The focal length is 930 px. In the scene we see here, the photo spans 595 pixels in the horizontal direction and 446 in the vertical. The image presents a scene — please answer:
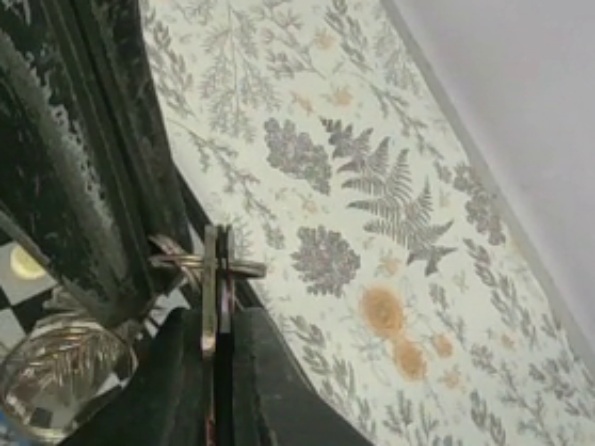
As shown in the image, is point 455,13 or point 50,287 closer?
point 50,287

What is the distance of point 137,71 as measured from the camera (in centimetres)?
14.0

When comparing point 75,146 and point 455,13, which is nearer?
point 75,146

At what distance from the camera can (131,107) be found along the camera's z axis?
0.140 m

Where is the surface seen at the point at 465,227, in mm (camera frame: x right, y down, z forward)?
(142, 4, 804)

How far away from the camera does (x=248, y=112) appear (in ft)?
2.388

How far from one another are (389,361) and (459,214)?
17.2cm

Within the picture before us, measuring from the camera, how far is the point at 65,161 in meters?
0.137

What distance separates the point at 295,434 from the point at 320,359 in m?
0.575

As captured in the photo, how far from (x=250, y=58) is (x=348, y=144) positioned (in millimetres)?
107

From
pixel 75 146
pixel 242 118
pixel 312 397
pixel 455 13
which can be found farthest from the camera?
pixel 455 13

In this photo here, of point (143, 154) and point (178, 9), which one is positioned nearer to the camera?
point (143, 154)

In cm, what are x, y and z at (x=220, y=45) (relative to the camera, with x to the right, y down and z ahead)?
(-6.4, -14.3, 74.2)

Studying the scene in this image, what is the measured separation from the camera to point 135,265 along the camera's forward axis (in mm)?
144

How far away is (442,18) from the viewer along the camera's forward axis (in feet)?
2.863

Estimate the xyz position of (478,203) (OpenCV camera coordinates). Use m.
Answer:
(0.157, -0.017, 0.826)

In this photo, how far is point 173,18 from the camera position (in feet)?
2.387

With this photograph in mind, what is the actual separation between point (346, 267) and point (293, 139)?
112mm

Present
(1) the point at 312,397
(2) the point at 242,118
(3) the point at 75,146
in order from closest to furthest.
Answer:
(1) the point at 312,397 < (3) the point at 75,146 < (2) the point at 242,118

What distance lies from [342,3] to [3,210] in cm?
72.6

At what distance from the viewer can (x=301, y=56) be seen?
788 millimetres

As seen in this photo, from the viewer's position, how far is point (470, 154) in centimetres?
84.9
